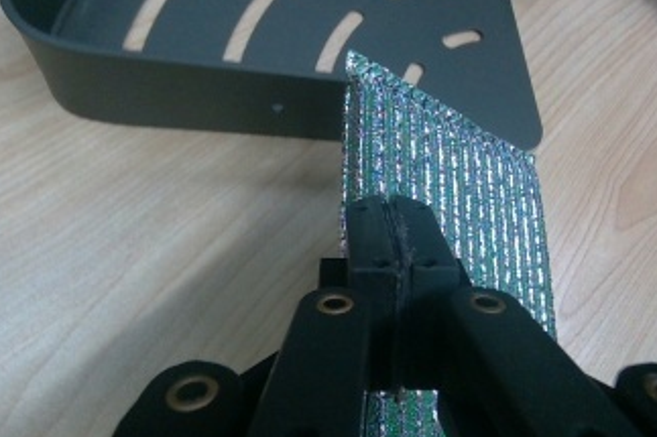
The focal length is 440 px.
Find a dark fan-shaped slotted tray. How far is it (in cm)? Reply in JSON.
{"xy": [184, 72], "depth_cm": 14.5}
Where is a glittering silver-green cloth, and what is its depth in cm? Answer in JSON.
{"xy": [420, 153], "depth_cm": 14.8}
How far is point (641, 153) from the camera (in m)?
0.233
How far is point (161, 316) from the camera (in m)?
0.150
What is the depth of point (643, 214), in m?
0.218
